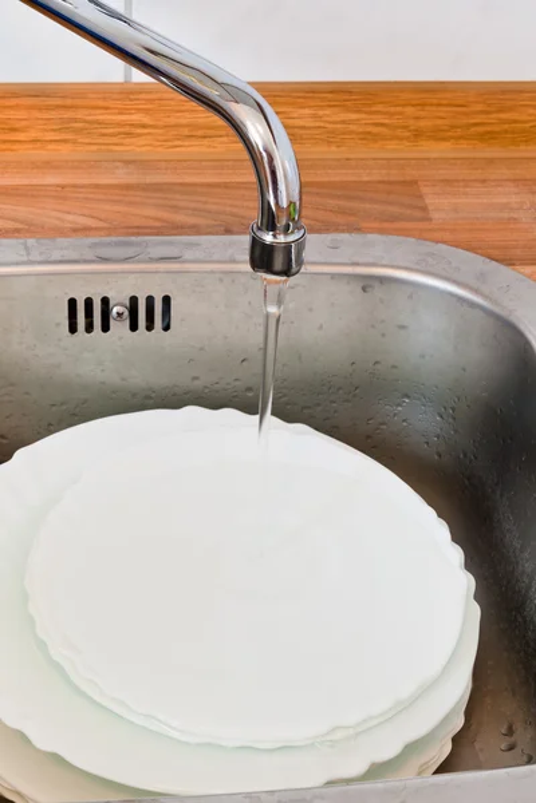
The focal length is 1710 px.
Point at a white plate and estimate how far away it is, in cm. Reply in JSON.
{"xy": [248, 588], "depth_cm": 91.8}
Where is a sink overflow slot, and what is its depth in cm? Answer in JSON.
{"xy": [118, 315], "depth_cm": 105.2}
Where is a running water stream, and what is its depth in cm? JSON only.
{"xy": [270, 349], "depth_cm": 90.1}
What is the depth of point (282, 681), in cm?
86.8
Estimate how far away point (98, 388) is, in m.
1.072
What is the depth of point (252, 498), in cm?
97.9
